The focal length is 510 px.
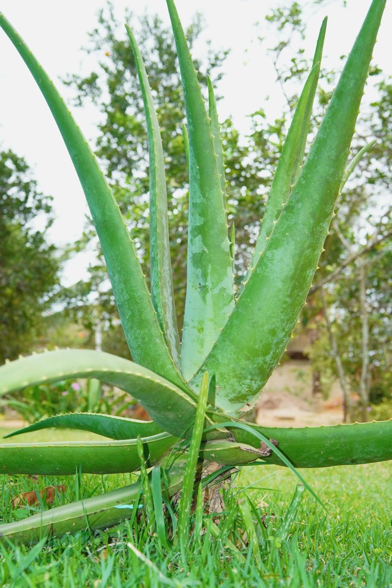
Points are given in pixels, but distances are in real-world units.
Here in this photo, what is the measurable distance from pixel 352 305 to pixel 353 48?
697 cm

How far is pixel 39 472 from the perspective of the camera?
1.07 meters

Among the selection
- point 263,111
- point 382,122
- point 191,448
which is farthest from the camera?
point 382,122

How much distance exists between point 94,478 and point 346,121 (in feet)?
4.84

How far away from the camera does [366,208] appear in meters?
7.29

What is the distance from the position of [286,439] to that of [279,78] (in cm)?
437

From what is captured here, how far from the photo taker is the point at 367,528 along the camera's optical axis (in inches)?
51.9

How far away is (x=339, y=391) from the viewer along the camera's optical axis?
14.9m

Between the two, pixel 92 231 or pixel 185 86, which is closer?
pixel 185 86

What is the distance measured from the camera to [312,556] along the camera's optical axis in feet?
3.37

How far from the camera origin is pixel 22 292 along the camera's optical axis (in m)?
7.95

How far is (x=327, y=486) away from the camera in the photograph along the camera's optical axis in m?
2.38

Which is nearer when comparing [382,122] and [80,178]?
[80,178]

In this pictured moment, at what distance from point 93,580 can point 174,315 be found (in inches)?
25.3

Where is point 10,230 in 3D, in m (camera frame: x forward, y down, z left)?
(8.38, -1.03, 3.04)

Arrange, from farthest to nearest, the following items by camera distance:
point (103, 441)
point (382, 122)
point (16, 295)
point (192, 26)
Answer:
point (192, 26) > point (16, 295) > point (382, 122) > point (103, 441)

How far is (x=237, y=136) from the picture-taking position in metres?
4.34

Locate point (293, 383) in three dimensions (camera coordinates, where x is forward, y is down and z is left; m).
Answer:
(15.10, 2.63, -2.88)

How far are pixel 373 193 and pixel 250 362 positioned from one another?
526 cm

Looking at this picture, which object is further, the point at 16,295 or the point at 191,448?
the point at 16,295

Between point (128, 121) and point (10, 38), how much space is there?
4.03m

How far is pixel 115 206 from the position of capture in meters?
1.07

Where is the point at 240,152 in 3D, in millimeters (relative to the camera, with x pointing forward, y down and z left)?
(4418, -1223, -381)
